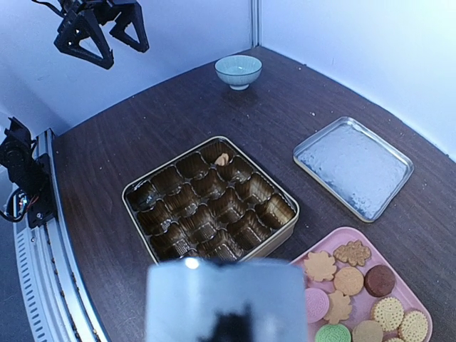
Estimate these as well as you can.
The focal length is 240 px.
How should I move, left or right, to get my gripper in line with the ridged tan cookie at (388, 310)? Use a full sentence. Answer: To line up with the ridged tan cookie at (388, 310), the gripper must shift right.
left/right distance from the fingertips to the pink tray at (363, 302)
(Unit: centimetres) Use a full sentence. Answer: With respect to the gripper tips, the lateral displacement of the pink tray at (363, 302) is 16.7 cm right.
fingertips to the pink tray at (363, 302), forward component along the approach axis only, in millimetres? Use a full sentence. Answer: Measured along the approach axis, the fingertips are short of the pink tray at (363, 302) by 95 mm.
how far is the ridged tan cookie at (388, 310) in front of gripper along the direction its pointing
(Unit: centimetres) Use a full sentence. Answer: The approach depth from the fingertips to the ridged tan cookie at (388, 310) is about 7.3 cm.
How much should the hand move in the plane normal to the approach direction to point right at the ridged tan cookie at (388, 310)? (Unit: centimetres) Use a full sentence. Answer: Aligning the claw with the ridged tan cookie at (388, 310) in the gripper's own frame takes 19.8 cm right and 16.7 cm down.
